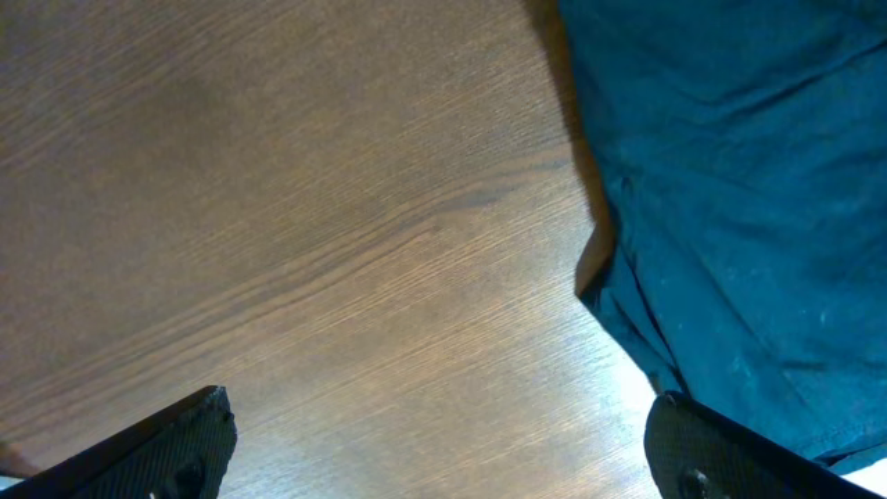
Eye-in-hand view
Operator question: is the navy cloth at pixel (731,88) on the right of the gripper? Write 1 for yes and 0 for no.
1
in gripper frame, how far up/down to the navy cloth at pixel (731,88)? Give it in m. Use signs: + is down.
-0.048
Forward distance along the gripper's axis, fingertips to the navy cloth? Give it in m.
0.209
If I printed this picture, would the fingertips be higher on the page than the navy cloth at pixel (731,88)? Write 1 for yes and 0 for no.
0
